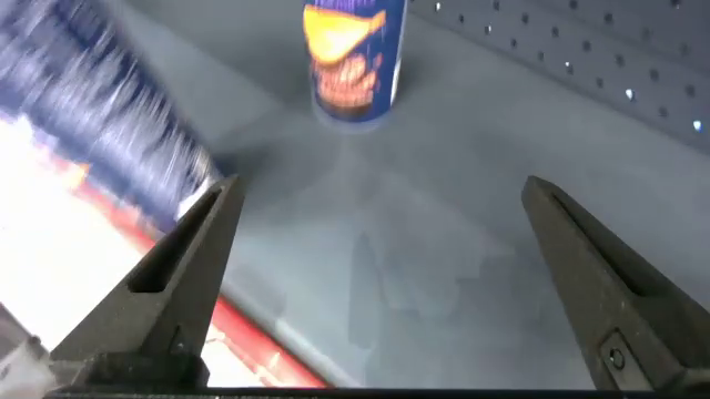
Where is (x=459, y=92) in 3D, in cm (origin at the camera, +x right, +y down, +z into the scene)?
(8.9, -8.9, 30.0)

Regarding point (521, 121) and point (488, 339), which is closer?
point (488, 339)

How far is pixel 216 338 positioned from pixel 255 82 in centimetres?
20.0

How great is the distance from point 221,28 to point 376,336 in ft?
0.98

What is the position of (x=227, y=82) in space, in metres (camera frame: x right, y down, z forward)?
(-0.104, -0.098, 0.304)

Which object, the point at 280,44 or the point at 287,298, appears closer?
the point at 287,298

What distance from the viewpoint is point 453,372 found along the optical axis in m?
0.21

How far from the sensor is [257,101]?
0.29 metres

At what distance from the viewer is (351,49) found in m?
0.21

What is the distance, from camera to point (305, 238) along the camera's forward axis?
24.3 centimetres

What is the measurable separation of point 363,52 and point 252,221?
0.429 ft

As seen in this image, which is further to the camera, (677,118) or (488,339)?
(677,118)

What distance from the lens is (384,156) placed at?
0.27 m

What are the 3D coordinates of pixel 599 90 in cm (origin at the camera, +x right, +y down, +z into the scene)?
(20.1, -8.9, 29.4)

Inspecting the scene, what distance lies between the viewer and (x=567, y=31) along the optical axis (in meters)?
0.28

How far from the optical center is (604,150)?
0.28 metres

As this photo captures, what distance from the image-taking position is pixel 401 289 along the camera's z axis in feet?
0.75

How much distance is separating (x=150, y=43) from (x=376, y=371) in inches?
12.98

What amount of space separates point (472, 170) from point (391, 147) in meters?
0.06

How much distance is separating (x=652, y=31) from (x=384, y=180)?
207 mm

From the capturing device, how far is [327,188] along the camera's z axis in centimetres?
26.0
